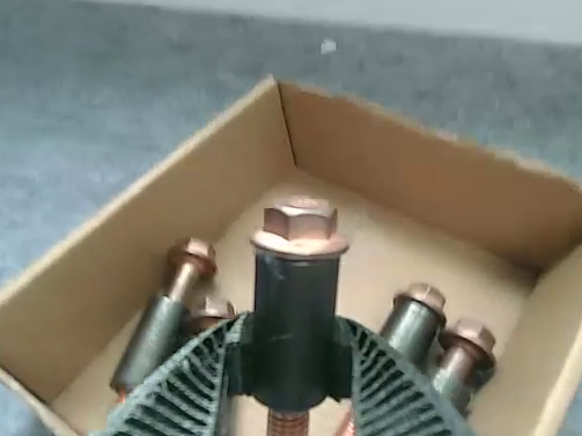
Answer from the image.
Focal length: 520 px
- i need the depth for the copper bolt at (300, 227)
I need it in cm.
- 10.1 centimeters
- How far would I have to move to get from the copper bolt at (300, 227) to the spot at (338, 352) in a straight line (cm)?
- 2.9 centimeters
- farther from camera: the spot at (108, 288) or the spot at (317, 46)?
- the spot at (317, 46)
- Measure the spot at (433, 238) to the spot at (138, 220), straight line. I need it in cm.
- 12.1 centimeters
